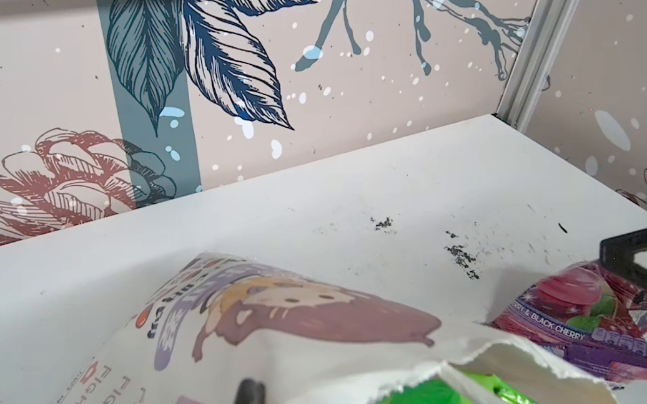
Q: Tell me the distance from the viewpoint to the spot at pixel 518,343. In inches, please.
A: approximately 5.0 in
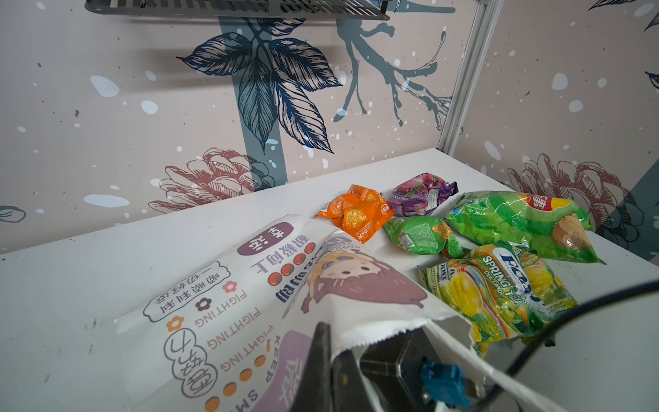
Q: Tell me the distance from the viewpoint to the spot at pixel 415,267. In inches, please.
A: approximately 15.7 in
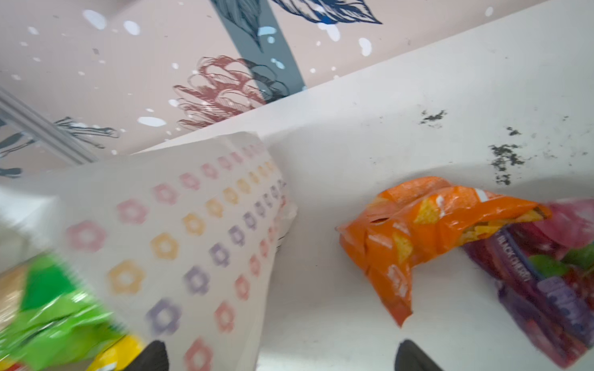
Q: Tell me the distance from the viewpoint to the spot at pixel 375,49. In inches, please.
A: approximately 17.7 in
